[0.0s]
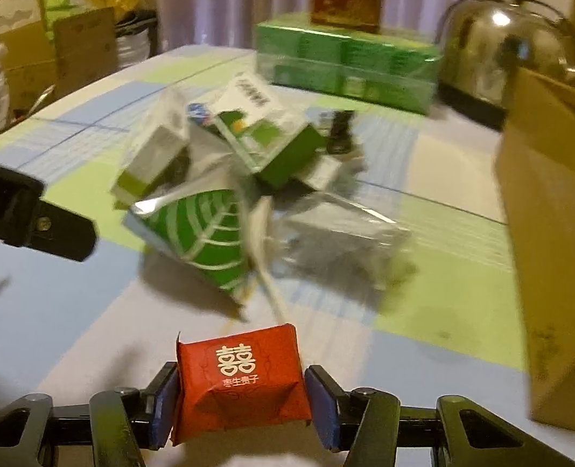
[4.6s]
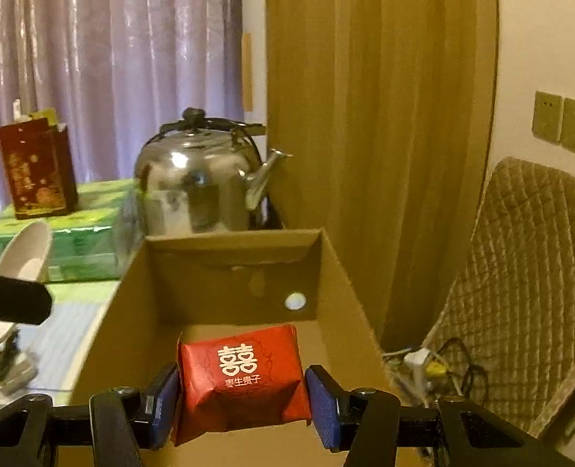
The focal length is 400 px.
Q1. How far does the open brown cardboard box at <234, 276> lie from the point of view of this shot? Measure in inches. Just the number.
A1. 18.7

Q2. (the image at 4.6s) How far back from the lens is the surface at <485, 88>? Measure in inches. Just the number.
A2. 30.3

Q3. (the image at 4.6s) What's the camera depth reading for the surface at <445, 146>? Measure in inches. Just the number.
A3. 32.1

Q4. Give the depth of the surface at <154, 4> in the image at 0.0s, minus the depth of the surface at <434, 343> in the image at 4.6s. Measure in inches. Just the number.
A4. 23.6

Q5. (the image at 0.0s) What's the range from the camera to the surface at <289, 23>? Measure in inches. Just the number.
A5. 21.5

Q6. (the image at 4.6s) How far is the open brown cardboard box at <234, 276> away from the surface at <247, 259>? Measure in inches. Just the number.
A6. 1.1

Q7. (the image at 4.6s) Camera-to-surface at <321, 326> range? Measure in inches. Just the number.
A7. 19.4

